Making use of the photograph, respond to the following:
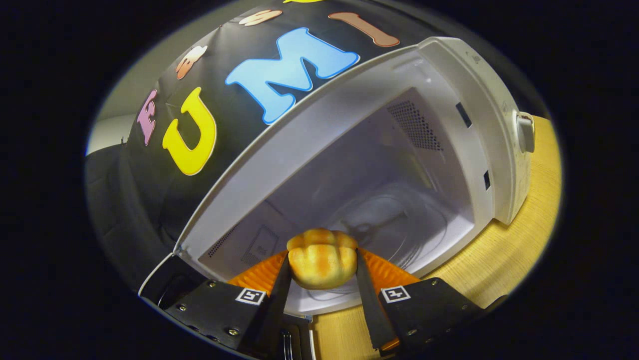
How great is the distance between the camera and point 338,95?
8.6cm

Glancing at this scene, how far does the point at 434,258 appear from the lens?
0.131m

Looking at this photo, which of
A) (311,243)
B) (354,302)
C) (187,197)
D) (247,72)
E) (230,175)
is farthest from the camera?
(187,197)

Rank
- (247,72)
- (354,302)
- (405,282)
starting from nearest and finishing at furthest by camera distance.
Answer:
(405,282) < (354,302) < (247,72)

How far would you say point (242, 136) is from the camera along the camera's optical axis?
41.5cm

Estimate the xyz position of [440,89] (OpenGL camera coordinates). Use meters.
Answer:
(0.085, 0.081, -0.074)

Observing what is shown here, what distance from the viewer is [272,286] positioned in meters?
0.078

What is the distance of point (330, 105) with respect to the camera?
8.8cm

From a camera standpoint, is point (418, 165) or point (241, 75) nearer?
point (418, 165)

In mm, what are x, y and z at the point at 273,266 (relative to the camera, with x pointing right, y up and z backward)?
(-37, -69, -105)

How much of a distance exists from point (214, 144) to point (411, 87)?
0.532 m

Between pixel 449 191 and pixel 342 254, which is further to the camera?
pixel 449 191

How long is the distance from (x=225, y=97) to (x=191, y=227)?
0.481 m

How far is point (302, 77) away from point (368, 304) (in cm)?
50.6

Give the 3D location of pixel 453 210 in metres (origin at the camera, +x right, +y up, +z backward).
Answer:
(0.156, -0.033, -0.150)

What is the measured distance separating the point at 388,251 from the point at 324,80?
0.458 m

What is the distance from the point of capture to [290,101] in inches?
14.92

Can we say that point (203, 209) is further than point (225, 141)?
No

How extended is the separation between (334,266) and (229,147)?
1.559 feet

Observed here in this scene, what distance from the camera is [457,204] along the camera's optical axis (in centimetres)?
13.7

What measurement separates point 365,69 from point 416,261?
210 millimetres

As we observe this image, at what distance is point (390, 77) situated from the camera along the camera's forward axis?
0.078 metres

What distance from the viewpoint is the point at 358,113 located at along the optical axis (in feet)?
0.297
